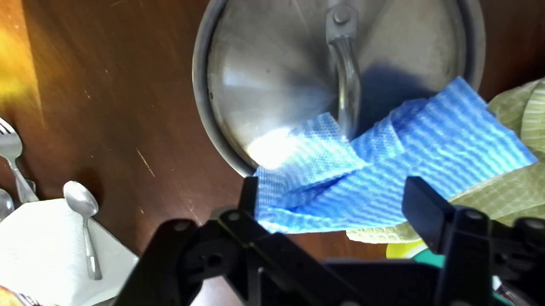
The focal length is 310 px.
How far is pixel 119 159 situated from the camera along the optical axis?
330mm

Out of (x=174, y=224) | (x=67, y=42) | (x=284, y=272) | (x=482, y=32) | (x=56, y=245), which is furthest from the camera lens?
(x=56, y=245)

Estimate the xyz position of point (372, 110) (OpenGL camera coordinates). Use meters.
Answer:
(0.067, 0.031, -0.214)

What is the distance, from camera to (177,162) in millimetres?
332

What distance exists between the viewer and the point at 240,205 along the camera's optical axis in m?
0.128

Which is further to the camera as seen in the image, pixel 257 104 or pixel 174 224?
pixel 257 104

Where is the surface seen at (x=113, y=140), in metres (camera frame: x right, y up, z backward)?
(-0.164, 0.016, -0.319)

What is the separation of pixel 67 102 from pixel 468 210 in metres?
0.336

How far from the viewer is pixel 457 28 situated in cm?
19.3

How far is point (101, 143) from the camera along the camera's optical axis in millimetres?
321

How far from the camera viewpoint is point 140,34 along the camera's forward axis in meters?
0.274

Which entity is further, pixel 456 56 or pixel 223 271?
pixel 456 56

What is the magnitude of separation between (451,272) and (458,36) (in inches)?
6.69

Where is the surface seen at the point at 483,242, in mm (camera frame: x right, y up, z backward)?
(63, -26, -95)

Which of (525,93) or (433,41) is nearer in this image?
(433,41)

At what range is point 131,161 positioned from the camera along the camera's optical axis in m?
0.331

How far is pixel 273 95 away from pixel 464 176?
12.8cm

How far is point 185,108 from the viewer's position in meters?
0.306

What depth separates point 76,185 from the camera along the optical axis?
33.5 centimetres

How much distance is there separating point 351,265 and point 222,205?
276 mm

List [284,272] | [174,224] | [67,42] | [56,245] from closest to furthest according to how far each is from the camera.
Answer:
[284,272]
[174,224]
[67,42]
[56,245]

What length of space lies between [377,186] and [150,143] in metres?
0.236

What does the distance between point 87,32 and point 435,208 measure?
0.983ft
